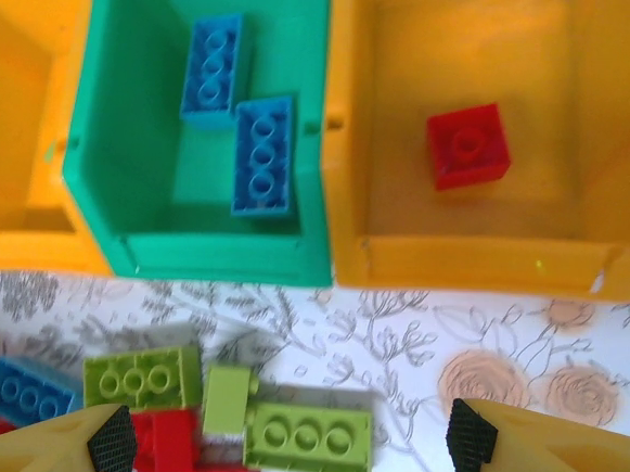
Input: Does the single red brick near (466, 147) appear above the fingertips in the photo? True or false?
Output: True.
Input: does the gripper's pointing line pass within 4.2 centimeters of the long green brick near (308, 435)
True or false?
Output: false
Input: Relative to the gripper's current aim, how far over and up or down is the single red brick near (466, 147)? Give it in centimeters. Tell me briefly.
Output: 8.6 centimeters right and 3.6 centimeters up, roughly.
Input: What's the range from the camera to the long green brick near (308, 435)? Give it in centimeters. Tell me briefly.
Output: Around 21.1 centimeters.
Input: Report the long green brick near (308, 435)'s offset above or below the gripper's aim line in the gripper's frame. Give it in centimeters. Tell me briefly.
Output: The gripper should go 9.7 centimeters down.
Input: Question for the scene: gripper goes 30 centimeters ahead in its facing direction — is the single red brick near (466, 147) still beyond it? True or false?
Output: false
